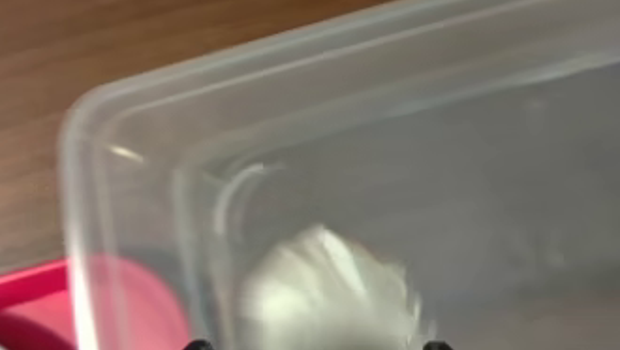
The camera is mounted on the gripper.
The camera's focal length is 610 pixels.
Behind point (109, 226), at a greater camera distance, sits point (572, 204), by 0.074 metres.
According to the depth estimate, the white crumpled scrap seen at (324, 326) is 0.277 metres from the camera.
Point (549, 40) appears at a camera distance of 0.245 metres.
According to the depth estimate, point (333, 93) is 0.267 metres from the camera.
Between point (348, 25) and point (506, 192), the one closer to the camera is point (348, 25).
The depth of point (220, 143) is 0.274 metres.
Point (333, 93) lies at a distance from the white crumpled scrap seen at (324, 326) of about 0.104 metres.
